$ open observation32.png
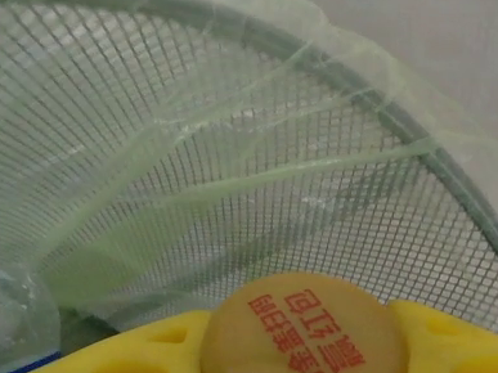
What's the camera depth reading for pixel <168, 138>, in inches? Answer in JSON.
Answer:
{"value_in": 6.2}
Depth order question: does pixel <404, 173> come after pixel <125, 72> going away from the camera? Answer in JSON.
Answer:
{"value": true}
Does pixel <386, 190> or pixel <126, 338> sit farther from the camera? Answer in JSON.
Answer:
{"value": "pixel <386, 190>"}
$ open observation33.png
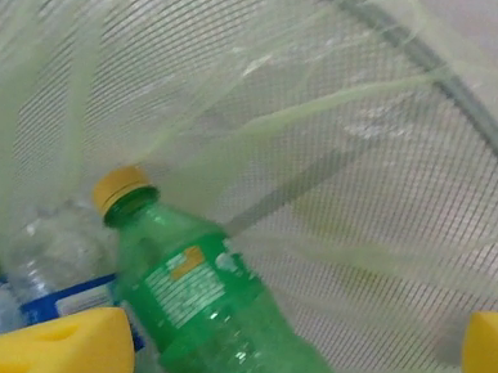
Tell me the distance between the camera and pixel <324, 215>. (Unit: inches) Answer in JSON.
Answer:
{"value_in": 10.5}
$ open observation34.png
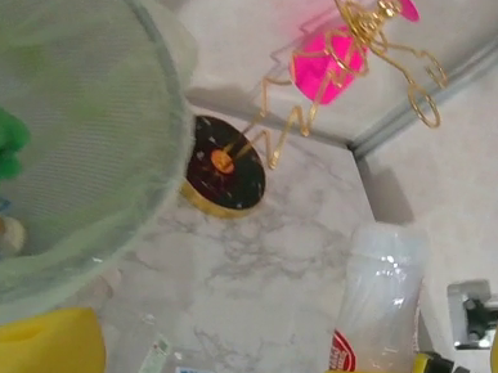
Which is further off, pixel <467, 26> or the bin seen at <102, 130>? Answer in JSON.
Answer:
{"value": "pixel <467, 26>"}
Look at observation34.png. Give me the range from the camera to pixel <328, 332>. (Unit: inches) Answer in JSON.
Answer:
{"value_in": 27.2}
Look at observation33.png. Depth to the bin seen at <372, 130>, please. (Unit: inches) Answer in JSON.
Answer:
{"value_in": 8.6}
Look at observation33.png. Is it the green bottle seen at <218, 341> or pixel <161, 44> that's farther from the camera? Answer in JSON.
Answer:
{"value": "green bottle seen at <218, 341>"}
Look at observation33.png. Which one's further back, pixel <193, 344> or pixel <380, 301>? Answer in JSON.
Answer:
{"value": "pixel <380, 301>"}
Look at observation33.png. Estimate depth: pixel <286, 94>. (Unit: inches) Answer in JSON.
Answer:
{"value_in": 8.4}
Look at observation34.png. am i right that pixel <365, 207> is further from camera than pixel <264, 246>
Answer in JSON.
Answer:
{"value": true}
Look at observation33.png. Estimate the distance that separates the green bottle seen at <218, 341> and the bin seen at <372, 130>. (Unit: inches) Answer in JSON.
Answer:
{"value_in": 4.5}
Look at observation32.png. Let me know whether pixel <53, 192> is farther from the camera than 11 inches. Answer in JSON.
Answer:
{"value": false}
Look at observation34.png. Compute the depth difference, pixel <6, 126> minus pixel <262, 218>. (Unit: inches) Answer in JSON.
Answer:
{"value_in": -15.3}
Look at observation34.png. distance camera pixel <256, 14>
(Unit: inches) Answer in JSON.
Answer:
{"value_in": 25.7}
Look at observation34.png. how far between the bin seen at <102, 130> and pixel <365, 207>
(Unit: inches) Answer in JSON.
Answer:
{"value_in": 24.9}
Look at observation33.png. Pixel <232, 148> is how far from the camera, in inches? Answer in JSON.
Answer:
{"value_in": 9.9}
